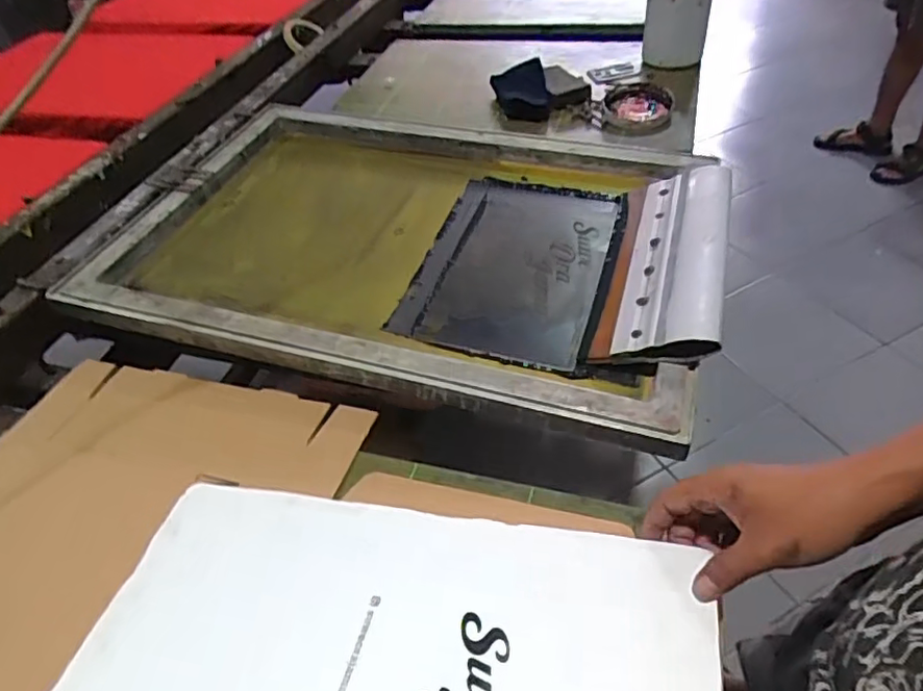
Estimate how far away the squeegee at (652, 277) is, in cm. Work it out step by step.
Edge pixels: (688, 167), (674, 362)
Real size ≈ 20.8 cm
Size in the image = √((688 - 674)² + (362 - 167)²) = 196 px
Focal length ≈ 630 px
Depth = focal length · real size / size in the image = 630 · 20.8 / 196 = 66.9 cm
